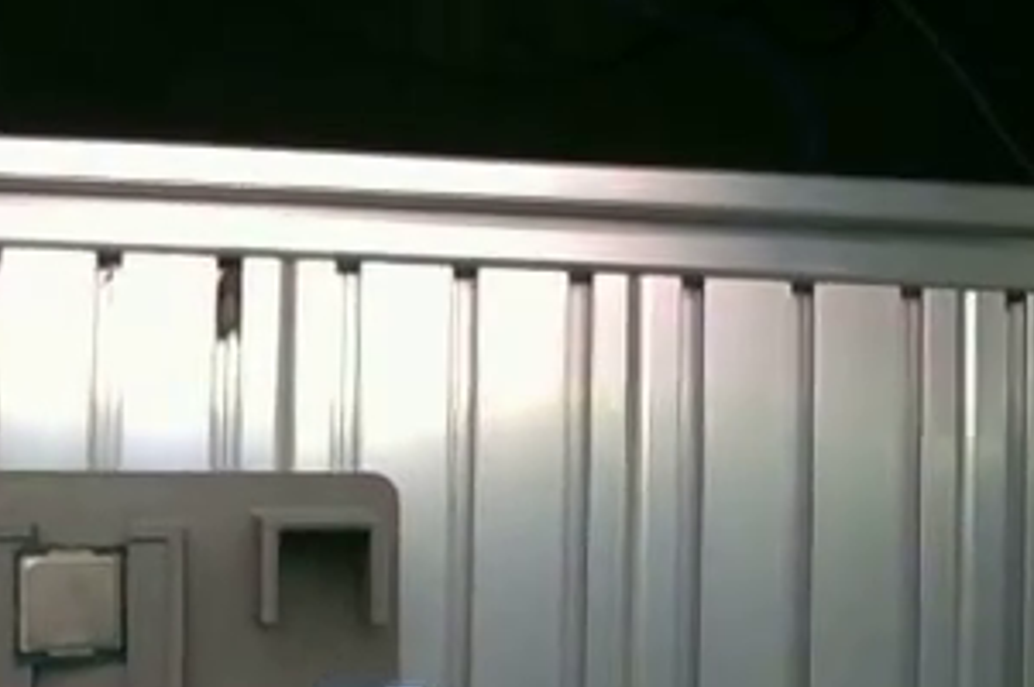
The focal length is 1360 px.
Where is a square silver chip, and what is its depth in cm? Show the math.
Pixel: (70, 585)
Edge pixels: (70, 551), (70, 657)
Apparent size = 657 − 551 = 106 px
True size ≈ 3.4 cm
Distance = focal length × true size / apparent size = 1360 × 3.4 / 106 = 43.6 cm
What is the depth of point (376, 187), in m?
0.460
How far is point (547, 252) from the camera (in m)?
0.466
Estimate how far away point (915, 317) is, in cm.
48.2
